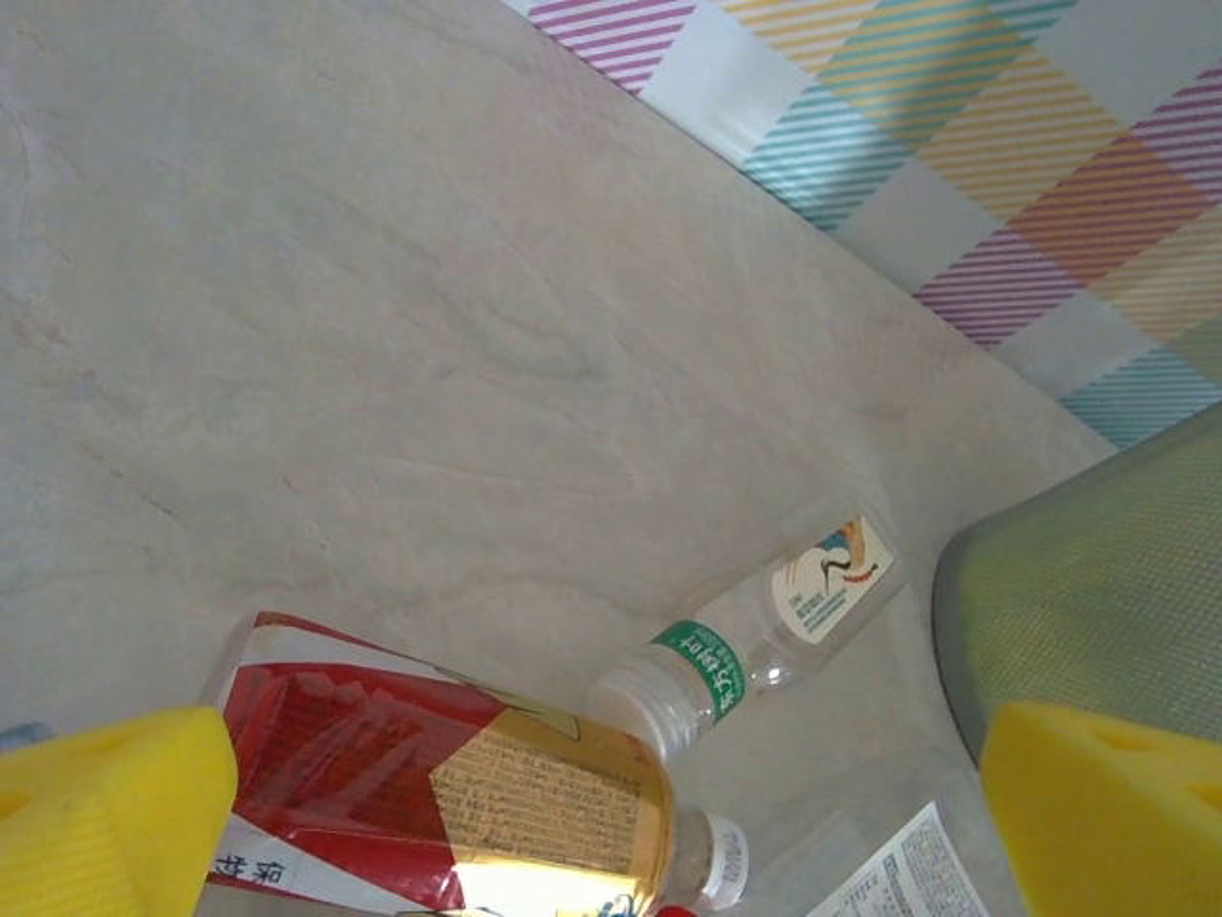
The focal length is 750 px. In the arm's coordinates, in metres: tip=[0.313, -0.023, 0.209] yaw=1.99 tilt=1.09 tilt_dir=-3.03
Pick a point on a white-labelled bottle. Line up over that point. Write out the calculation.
White-labelled bottle: pixel (770, 631)
Spot straight below the gripper: (350, 834)
Error right in the image: about 0.150 m
Error up in the image: about 0.078 m
Image right, in the arm's axes = (cos(yaw), sin(yaw)) = (cos(1.99), sin(1.99)) = (-0.407, 0.913)
Image up, in the arm's axes = (-sin(yaw), cos(yaw)) = (-0.913, -0.407)
Move = error right * image right + error up * image up = 0.150 * (-0.407, 0.913) + 0.078 * (-0.913, -0.407) = (-0.132, 0.105) m
Goal = tip + move = (0.313, -0.023) + (-0.132, 0.105) = (0.181, 0.082) m
Distance to move = sqrt((-0.132)^2 + 0.105^2) = 0.169 m
Lined up before the move (within 0.02 m)? 0.169 >= 0.02, so no
